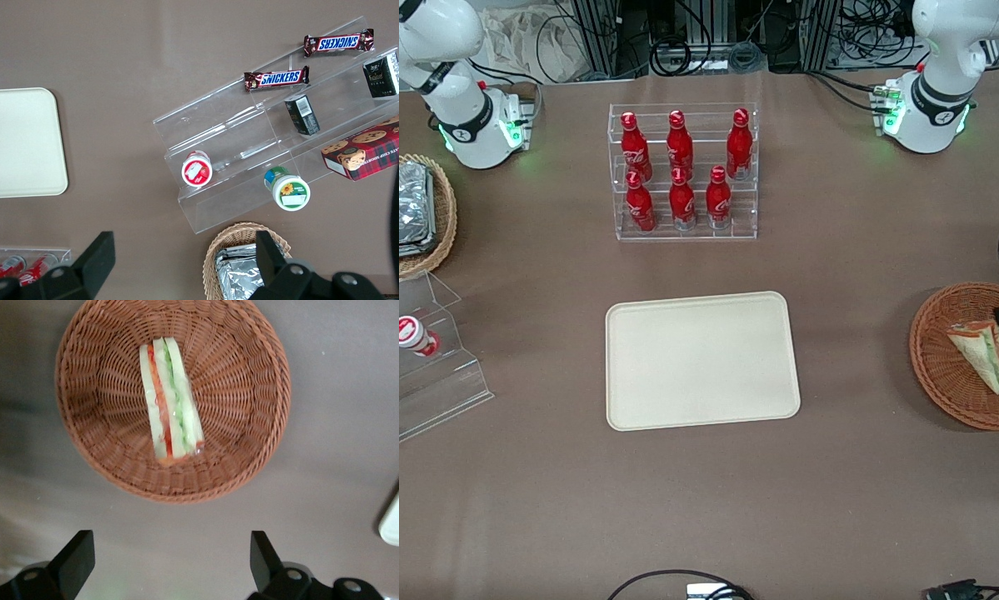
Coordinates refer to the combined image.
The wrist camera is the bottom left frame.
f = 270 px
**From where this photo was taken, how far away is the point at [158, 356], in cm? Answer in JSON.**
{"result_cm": 31.7}

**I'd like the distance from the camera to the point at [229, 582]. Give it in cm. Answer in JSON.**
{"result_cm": 54.4}

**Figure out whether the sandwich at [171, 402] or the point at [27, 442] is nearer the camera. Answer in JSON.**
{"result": "sandwich at [171, 402]"}

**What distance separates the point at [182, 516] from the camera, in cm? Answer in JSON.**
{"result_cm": 47.9}

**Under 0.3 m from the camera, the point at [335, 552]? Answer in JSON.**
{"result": false}

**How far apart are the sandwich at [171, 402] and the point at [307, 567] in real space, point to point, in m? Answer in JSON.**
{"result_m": 0.415}

